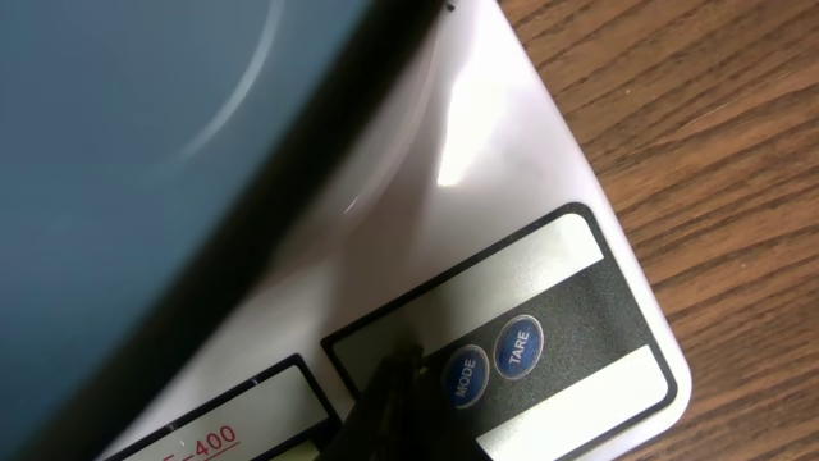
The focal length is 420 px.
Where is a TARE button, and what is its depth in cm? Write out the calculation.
Location: (518, 345)
Edges: (504, 376), (533, 318)
Span in pixels = √((533 - 504)² + (376 - 318)²) = 65 px
True span ≈ 1.5 cm
Depth = focal length × true span / span in pixels = 420 × 1.5 / 65 = 9.7 cm
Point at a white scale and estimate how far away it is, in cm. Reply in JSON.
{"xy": [462, 256], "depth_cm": 9.4}
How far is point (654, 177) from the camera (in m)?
0.115
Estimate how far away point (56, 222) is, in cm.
10.5
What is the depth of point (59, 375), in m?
0.104
